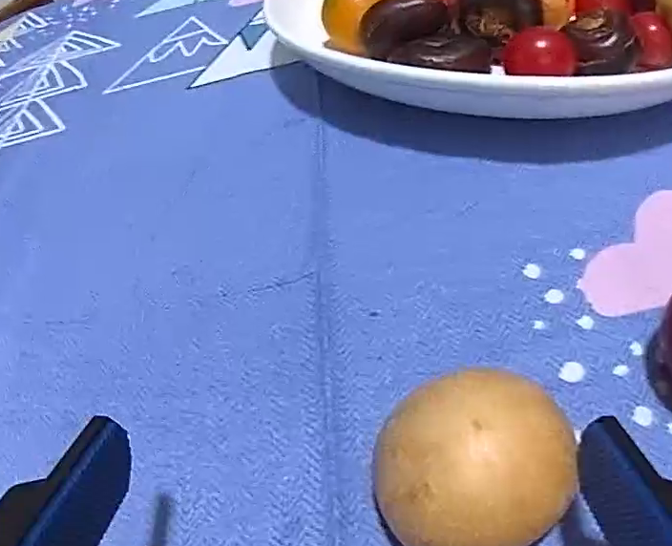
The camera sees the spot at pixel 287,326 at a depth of 17.9 cm.
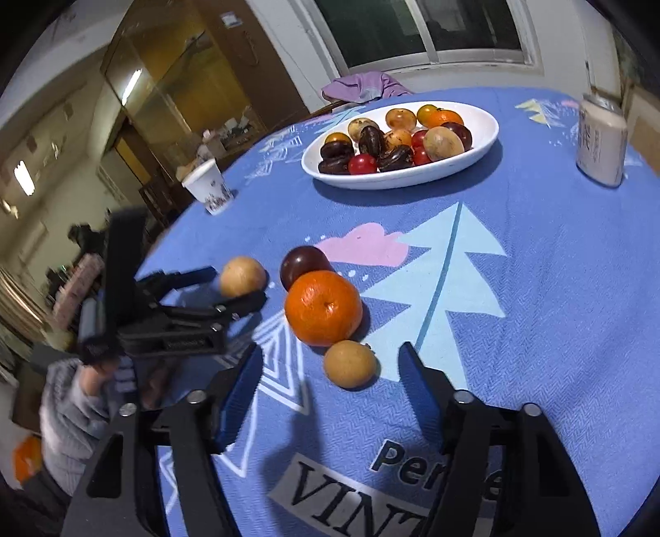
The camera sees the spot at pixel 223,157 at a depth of 118.5 cm.
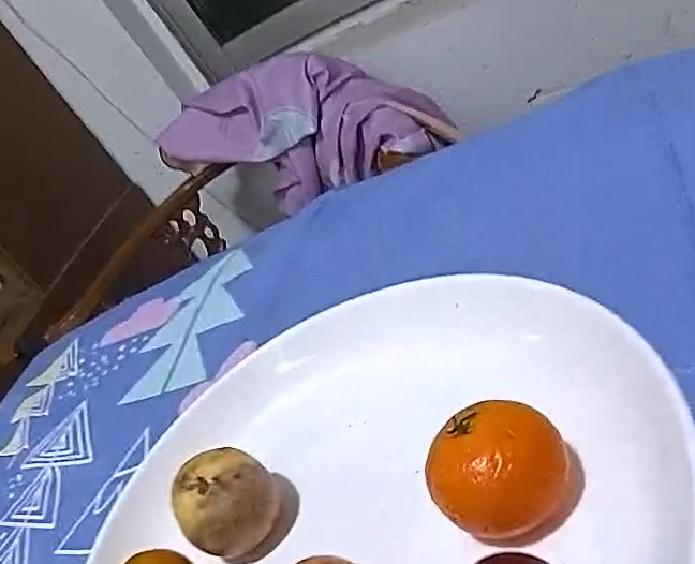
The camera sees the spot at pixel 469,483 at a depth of 19.2 cm.
